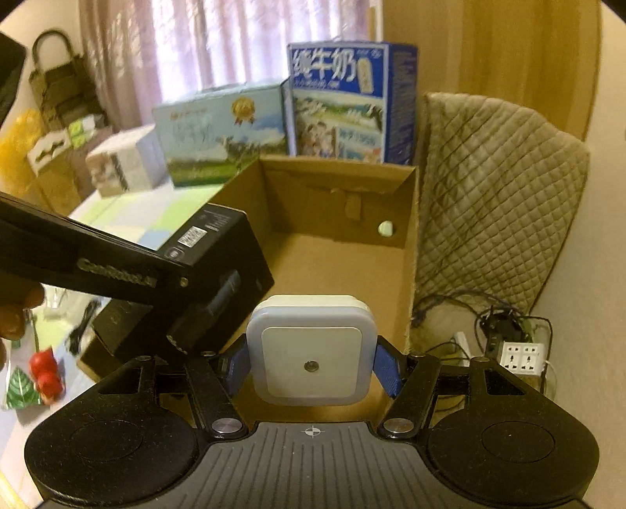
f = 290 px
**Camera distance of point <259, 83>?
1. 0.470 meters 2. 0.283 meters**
1

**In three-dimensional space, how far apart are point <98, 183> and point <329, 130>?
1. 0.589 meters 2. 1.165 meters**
1

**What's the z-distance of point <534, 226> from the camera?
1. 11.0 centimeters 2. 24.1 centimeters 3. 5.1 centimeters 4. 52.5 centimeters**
4

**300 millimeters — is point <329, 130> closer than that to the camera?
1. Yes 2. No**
2

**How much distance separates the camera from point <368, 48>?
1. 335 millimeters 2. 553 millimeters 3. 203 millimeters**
1

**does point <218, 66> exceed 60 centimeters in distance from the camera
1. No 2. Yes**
2

